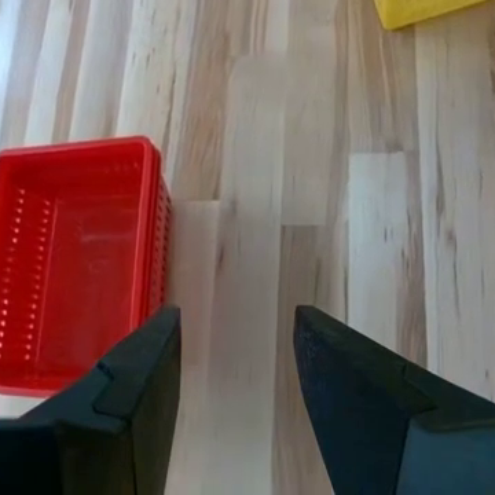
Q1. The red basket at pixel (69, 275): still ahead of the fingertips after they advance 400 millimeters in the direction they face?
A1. No

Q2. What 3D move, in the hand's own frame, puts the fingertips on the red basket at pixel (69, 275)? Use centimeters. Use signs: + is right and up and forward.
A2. [-11, -7, 20]

